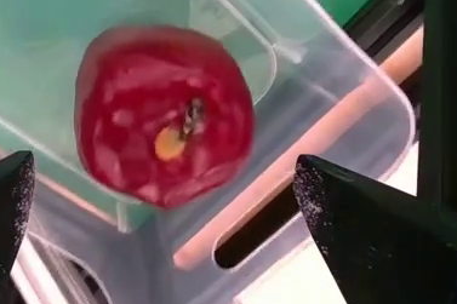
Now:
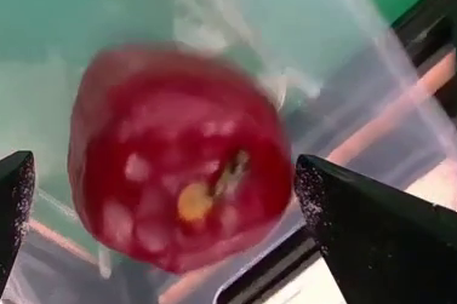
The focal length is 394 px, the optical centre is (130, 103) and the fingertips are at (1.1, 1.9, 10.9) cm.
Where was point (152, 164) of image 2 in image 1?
[134, 114]
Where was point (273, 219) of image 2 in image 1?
[239, 158]
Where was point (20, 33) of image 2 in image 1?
[50, 29]
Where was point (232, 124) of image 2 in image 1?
[196, 77]
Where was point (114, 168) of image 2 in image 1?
[104, 119]
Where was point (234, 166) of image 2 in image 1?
[191, 109]
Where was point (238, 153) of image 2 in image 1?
[193, 98]
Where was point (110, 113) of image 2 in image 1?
[98, 75]
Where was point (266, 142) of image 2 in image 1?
[224, 94]
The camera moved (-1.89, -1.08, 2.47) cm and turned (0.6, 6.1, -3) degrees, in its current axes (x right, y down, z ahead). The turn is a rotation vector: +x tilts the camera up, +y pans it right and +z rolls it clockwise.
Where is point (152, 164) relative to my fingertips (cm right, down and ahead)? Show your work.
In image 1: (134, 114)
Lens distortion: small
Corrected for the turn = (134, 114) rotated by (-0.6, -6.1, 3) degrees = (91, 117)
Shift in x = 91 - 152 = -61 px
Pixels from centre = 91 - 130 = -39 px
Depth = (focal length * move right - pixels from centre * move ahead) / shift = (394 * (-1.89) - (-39) * 2.47) / (-61) = (-744.66 - (-96.33)) / (-61) = -648.33 / (-61) = 10.6 cm
Right of the camera = (x - centre x) * depth / focal length = (152 - 130) * 10.6 / 394 = 0.6 cm
Down from the camera = (y - centre y) * depth / focal length = (164 - 103) * 10.6 / 394 = 1.6 cm
From the fingertips = (right, down, depth) - fingertips = (0.6, 1.6, 10.6) - (1.1, 1.9, 10.9) = (-0.5, -0.3, -0.3) cm
If I closed now, would that point be between the fingertips? yes
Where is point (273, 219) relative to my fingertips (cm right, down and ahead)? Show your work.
In image 1: (239, 158)
Lens distortion: small
Corrected for the turn = (239, 158) rotated by (-0.6, -6.1, 3) degrees = (192, 165)
Shift in x = 192 - 273 = -81 px
Pixels from centre = 192 - 130 = 62 px
Depth = (focal length * move right - pixels from centre * move ahead) / shift = (394 * (-1.89) - 62 * 2.47) / (-81) = (-744.66 - 153.14) / (-81) = -897.8 / (-81) = 11.1 cm
Right of the camera = (x - centre x) * depth / focal length = (273 - 130) * 11.1 / 394 = 4.0 cm
Down from the camera = (y - centre y) * depth / focal length = (219 - 103) * 11.1 / 394 = 3.3 cm
From the fingertips = (right, down, depth) - fingertips = (4.0, 3.3, 11.1) - (1.1, 1.9, 10.9) = (2.9, 1.4, 0.2) cm
If I closed now, would that point be between the fingertips? maybe
